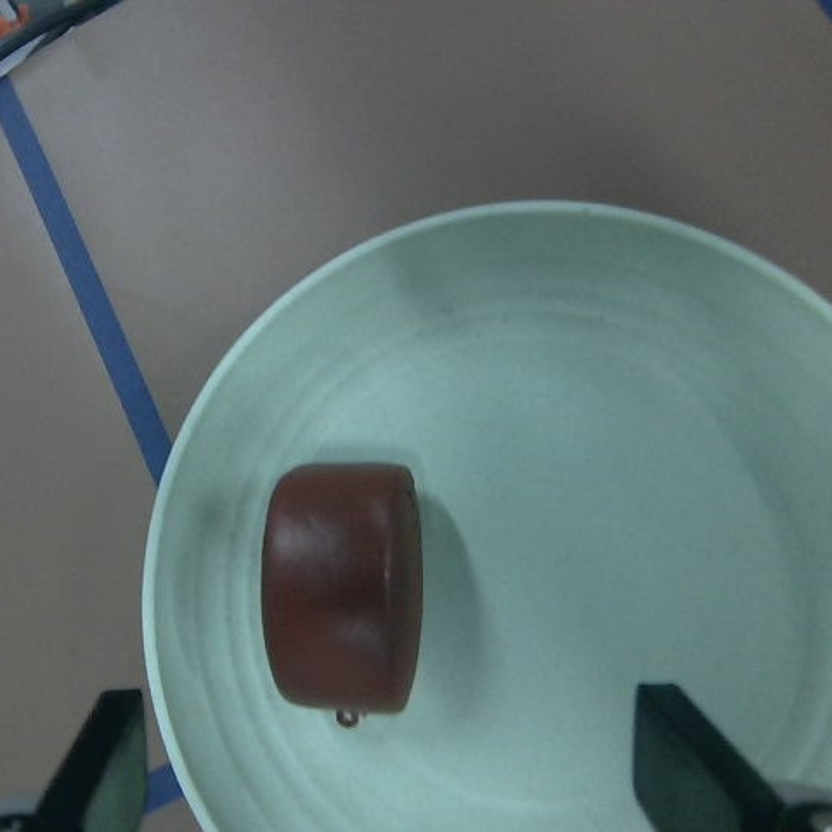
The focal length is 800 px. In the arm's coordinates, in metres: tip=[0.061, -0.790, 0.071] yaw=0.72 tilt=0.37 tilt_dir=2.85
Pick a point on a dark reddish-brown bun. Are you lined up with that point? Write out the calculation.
Dark reddish-brown bun: at (344, 586)
Going straight down, the gripper lands at: (401, 687)
Gap right in the picture ≈ -0.011 m
Gap up in the picture ≈ 0.023 m
Picture right, in the arm's axes = (cos(yaw), sin(yaw)) = (cos(0.72), sin(0.72)) = (0.752, 0.659)
Picture up, in the arm's axes = (-sin(yaw), cos(yaw)) = (-0.659, 0.752)
Move = gap right · picture right + gap up · picture up = -0.011 · (0.752, 0.659) + 0.023 · (-0.659, 0.752) = (-0.023, 0.010) m
Goal = tip + move = (0.061, -0.790) + (-0.023, 0.010) = (0.038, -0.780) m
Distance to move = √((-0.023)² + 0.010²) = 0.025 m
Lined up (within 0.02 m)? 0.025 ≥ 0.02, so no
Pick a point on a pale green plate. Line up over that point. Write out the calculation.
Pale green plate: at (595, 449)
Going straight down, the gripper lands at: (401, 687)
Gap right in the picture ≈ 0.052 m
Gap up in the picture ≈ 0.059 m
Picture right, in the arm's axes = (cos(yaw), sin(yaw)) = (cos(0.72), sin(0.72)) = (0.752, 0.659)
Picture up, in the arm's axes = (-sin(yaw), cos(yaw)) = (-0.659, 0.752)
Move = gap right · picture right + gap up · picture up = 0.052 · (0.752, 0.659) + 0.059 · (-0.659, 0.752) = (0.000, 0.079) m
Goal = tip + move = (0.061, -0.790) + (0.000, 0.079) = (0.061, -0.711) m
Distance to move = √(0.000² + 0.079²) = 0.079 m
Already lined up (within 0.02 m)? 0.079 ≥ 0.02, so no
